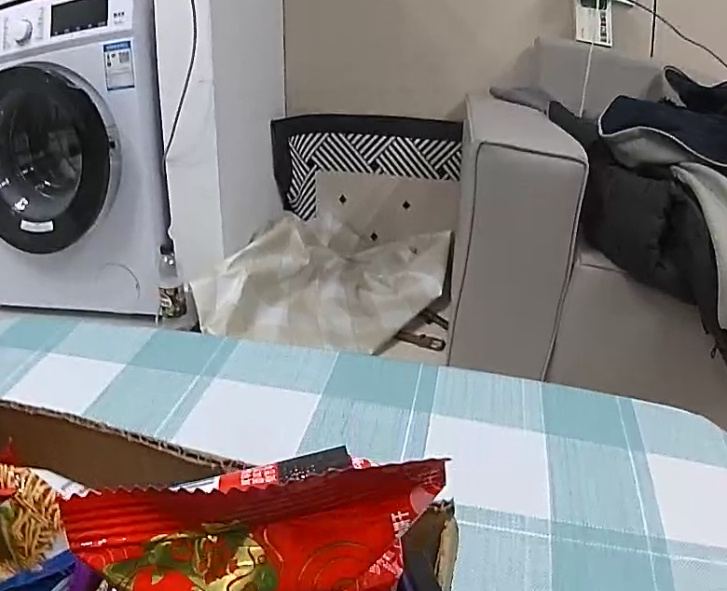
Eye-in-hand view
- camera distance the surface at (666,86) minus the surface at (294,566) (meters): 1.6
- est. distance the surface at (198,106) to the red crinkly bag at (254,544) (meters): 1.4
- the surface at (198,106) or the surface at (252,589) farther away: surface at (198,106)
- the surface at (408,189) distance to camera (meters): 2.1
